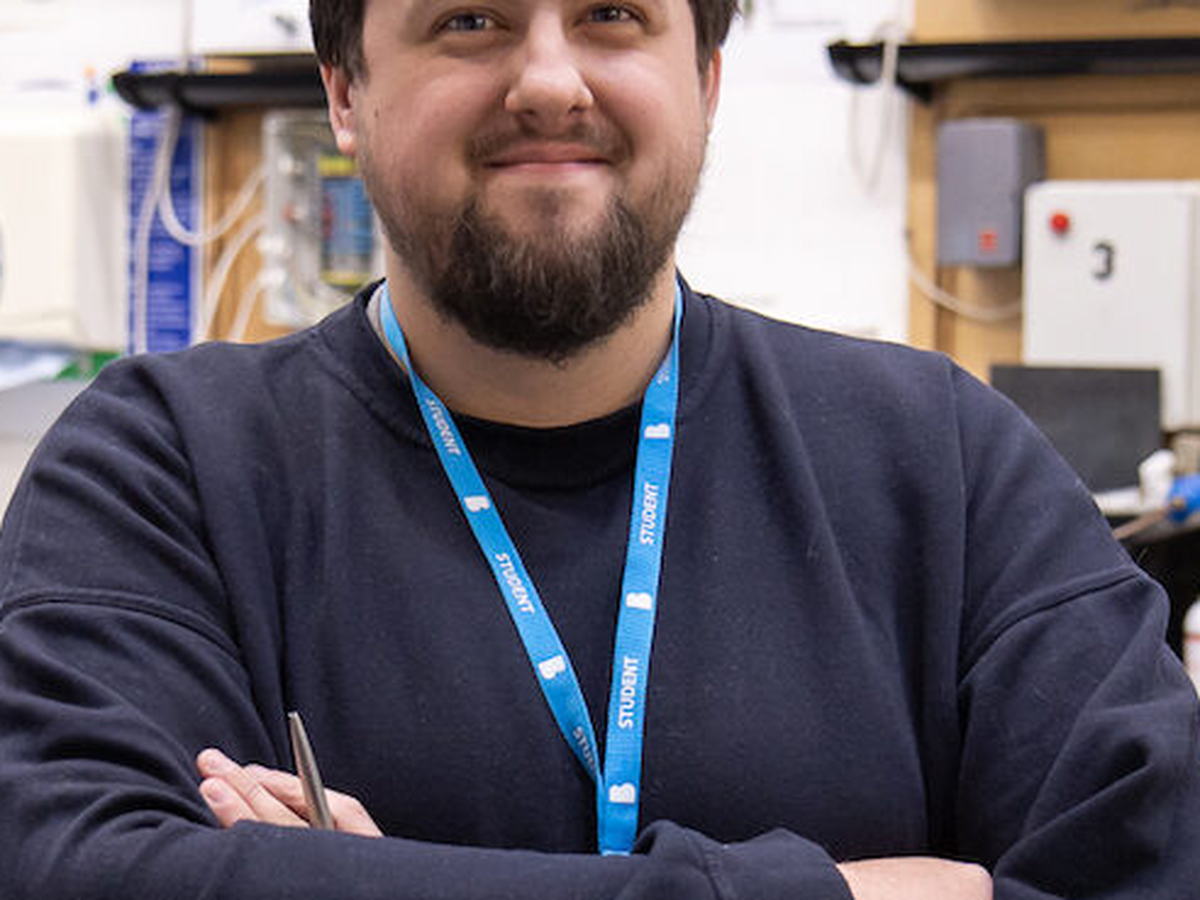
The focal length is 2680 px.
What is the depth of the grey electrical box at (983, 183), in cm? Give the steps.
Endpoints: (990, 118), (990, 268)
Physical span ≈ 21.1 cm
Apparent span = 268 - 118 = 150 px
Depth = focal length × physical span / apparent span = 2680 × 21.1 / 150 = 377.0 cm
